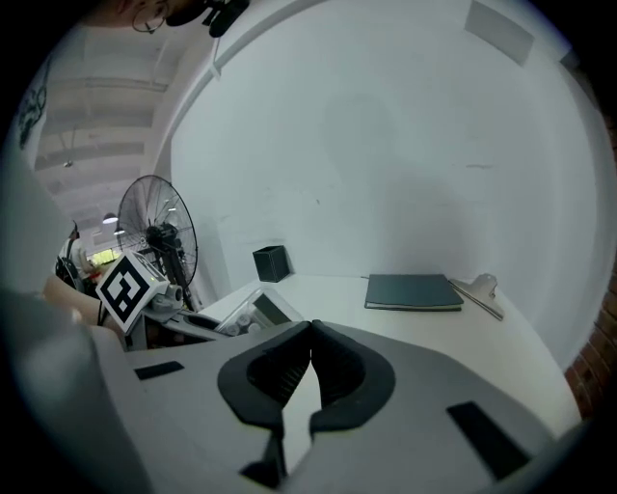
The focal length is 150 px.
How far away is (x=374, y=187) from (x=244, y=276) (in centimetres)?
76.5

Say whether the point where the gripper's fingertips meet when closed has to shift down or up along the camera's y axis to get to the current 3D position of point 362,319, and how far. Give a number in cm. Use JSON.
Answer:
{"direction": "down", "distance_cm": 10.9}

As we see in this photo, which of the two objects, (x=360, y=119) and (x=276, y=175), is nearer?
(x=360, y=119)

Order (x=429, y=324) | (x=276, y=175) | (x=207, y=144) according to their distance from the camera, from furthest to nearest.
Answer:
1. (x=207, y=144)
2. (x=276, y=175)
3. (x=429, y=324)

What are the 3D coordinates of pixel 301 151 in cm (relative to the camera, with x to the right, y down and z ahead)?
(-3.2, -32.6, 45.9)

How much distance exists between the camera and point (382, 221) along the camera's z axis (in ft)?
1.304

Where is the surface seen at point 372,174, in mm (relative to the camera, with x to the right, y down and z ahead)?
(180, -205, 378)

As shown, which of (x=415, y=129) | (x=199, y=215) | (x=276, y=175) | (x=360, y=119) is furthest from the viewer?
(x=199, y=215)

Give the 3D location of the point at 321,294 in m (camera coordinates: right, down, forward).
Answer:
(0.033, 0.146, 0.415)

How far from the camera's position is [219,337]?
134 mm

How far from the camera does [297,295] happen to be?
43.0cm

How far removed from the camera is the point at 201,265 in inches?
42.98

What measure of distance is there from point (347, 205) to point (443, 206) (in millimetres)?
279

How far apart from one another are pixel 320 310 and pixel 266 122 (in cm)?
72.8

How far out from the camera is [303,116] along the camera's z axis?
0.421m

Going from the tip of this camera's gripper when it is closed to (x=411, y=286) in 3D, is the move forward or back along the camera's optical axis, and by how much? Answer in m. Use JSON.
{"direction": "forward", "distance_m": 0.227}

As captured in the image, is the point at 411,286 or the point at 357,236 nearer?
the point at 411,286

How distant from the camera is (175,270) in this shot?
869mm

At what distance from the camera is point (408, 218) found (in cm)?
36.2

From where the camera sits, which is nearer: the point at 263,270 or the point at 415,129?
the point at 415,129

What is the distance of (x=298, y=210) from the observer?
51.8 cm

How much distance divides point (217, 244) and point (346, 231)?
2.697 feet

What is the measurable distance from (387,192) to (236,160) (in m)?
0.682

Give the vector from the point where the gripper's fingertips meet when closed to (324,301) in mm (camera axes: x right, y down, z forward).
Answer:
(45, 100, 273)

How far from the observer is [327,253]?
50.4cm

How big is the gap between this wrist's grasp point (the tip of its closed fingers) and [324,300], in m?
0.299

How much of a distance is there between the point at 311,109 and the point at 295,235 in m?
0.468
